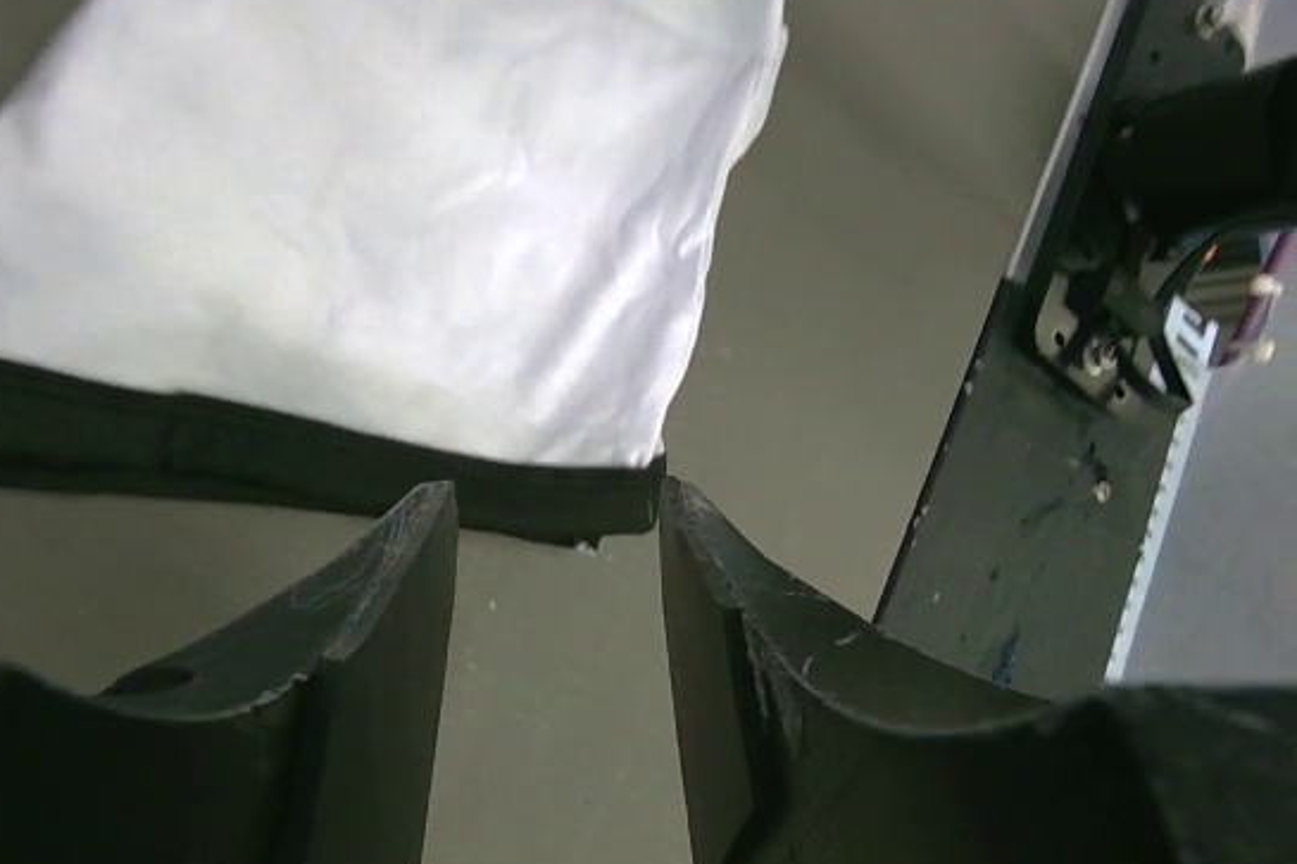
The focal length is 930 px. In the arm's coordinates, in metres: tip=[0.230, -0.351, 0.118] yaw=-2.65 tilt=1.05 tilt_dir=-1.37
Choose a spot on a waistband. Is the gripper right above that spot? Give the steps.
Waistband: pixel (205, 443)
Spot straight below the gripper: (382, 499)
Offset right in the picture: about -0.045 m
Offset up in the picture: about 0.013 m
Picture right, in the arm's axes = (cos(yaw), sin(yaw)) = (cos(-2.65), sin(-2.65)) = (-0.882, -0.472)
Picture up, in the arm's axes = (-sin(yaw), cos(yaw)) = (0.472, -0.882)
Move = offset right * picture right + offset up * picture up = -0.045 * (-0.882, -0.472) + 0.013 * (0.472, -0.882) = (0.046, 0.010) m
Goal = tip + move = (0.230, -0.351) + (0.046, 0.010) = (0.276, -0.341) m
Length of the move = sqrt(0.046^2 + 0.010^2) = 0.047 m
Lined up (within 0.02 m)? 0.047 >= 0.02, so no
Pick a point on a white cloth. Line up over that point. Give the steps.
White cloth: pixel (420, 172)
Spot straight below the gripper: (382, 499)
Offset right in the picture: about 0.004 m
Offset up in the picture: about 0.084 m
Picture right, in the arm's axes = (cos(yaw), sin(yaw)) = (cos(-2.65), sin(-2.65)) = (-0.882, -0.472)
Picture up, in the arm's axes = (-sin(yaw), cos(yaw)) = (0.472, -0.882)
Move = offset right * picture right + offset up * picture up = 0.004 * (-0.882, -0.472) + 0.084 * (0.472, -0.882) = (0.036, -0.076) m
Goal = tip + move = (0.230, -0.351) + (0.036, -0.076) = (0.266, -0.427) m
Length of the move = sqrt(0.036^2 + (-0.076)^2) = 0.084 m
Lined up to begin with (within 0.02 m)? 0.084 >= 0.02, so no
